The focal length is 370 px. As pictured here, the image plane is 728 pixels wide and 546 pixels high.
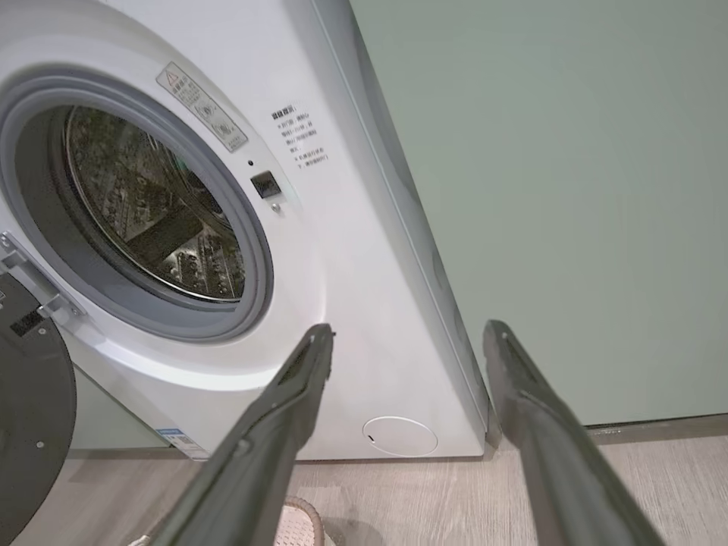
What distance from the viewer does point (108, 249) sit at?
1.837 ft

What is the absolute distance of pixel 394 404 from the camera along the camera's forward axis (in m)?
0.486

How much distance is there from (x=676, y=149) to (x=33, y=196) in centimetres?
65.5

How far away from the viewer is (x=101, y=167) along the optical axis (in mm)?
546

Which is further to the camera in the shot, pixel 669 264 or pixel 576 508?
pixel 669 264

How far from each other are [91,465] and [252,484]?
3.894 feet

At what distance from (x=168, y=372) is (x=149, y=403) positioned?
0.372ft

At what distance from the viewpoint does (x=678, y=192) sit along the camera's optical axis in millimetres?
253

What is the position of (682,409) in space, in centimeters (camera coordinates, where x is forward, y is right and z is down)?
(38.1, 36.6, 15.8)

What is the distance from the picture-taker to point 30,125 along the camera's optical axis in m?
0.399

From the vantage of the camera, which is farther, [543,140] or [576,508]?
[543,140]

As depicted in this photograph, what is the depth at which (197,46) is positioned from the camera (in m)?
0.277

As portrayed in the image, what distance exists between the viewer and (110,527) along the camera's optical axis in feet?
2.465

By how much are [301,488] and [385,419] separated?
25.1 cm

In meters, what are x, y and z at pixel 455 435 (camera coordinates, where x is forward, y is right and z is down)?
(0.499, 0.126, 0.224)

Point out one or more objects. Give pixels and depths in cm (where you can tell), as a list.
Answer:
- washing machine door [17,393]: 48.9 cm
- steel drum [148,211]

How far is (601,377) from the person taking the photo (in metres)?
0.379

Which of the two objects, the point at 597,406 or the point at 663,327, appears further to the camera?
the point at 597,406
